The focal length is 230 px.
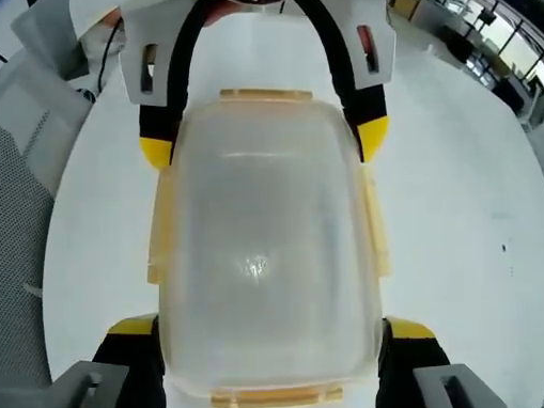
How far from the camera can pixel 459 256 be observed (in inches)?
7.28

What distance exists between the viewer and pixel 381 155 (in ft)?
0.725

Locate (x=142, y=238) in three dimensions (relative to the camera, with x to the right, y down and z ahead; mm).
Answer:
(-109, 28, 167)

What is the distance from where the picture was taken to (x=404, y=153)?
8.96 inches

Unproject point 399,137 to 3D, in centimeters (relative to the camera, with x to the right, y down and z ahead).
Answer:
(15.4, -8.4, 23.6)

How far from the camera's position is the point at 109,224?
0.553ft

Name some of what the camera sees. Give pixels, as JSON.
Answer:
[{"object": "container", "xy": [264, 249]}, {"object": "table", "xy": [472, 228]}]

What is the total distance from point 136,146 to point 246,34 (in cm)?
26.8

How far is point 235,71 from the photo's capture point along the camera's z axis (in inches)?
10.07

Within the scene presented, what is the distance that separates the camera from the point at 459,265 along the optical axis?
181 millimetres

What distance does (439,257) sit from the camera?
0.599 feet

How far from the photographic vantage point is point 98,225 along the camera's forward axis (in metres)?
0.167

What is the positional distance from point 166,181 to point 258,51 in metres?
0.271

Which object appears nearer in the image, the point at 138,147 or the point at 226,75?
the point at 138,147

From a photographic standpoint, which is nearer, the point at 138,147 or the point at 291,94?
the point at 291,94

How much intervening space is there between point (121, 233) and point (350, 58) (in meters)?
0.209

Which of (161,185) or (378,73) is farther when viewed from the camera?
(161,185)

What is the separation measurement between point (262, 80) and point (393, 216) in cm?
21.4
